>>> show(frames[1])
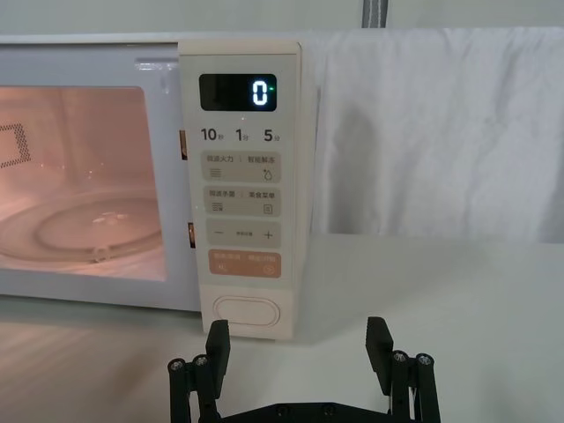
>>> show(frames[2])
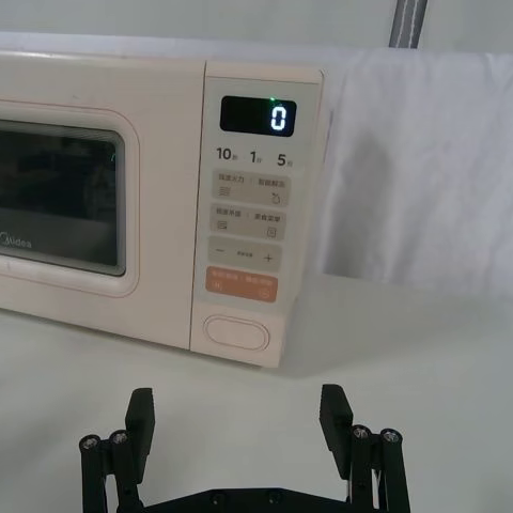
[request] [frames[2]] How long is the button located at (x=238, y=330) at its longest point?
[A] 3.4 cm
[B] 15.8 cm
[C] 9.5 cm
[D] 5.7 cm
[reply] [D]
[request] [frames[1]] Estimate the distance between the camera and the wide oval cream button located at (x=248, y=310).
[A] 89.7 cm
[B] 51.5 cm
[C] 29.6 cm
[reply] [C]
